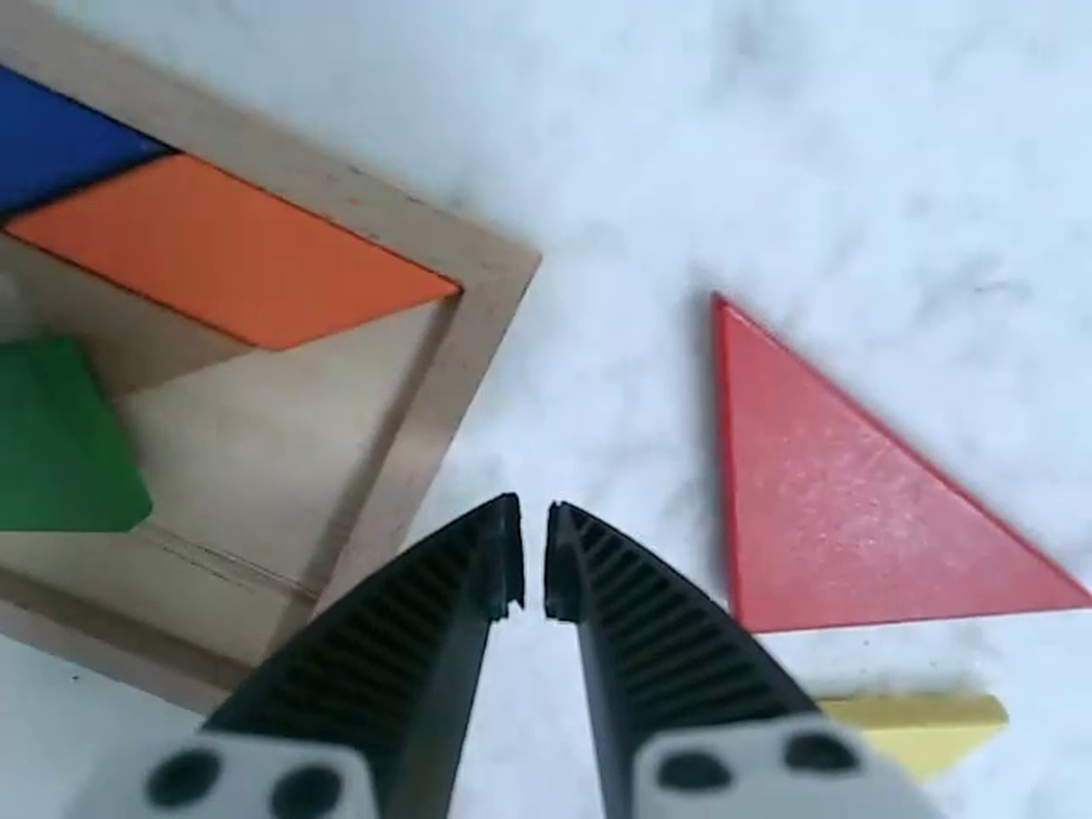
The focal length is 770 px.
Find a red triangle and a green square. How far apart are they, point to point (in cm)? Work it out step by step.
Red triangle: at (850, 533), depth ~ 14.0 cm
Green square: at (70, 478), depth ~ 13.8 cm
Gap across the image ~ 14.1 cm
Depth gap = 14.0 - 13.8 = 0.2 cm
Total distance = sqrt(gap across the image**2 + depth gap**2) = sqrt(14.1**2 + 0.2**2) = 14.1 cm
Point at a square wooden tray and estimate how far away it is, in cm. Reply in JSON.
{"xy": [290, 464], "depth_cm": 14.6}
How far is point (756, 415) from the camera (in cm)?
13.2
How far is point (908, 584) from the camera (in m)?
0.144
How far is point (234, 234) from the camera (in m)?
0.122
